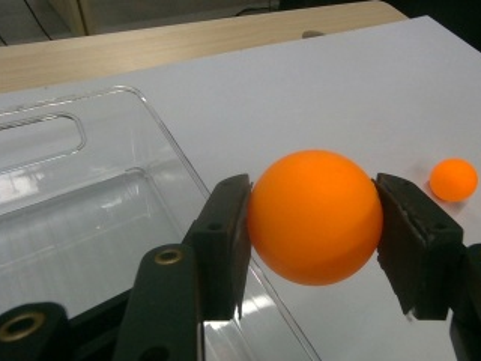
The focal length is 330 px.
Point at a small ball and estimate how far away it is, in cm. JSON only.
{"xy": [454, 179], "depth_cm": 28.3}
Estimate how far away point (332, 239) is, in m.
0.077
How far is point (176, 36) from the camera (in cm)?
40.7
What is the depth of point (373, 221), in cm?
7.8
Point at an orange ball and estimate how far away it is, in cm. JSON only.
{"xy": [313, 217], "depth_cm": 7.5}
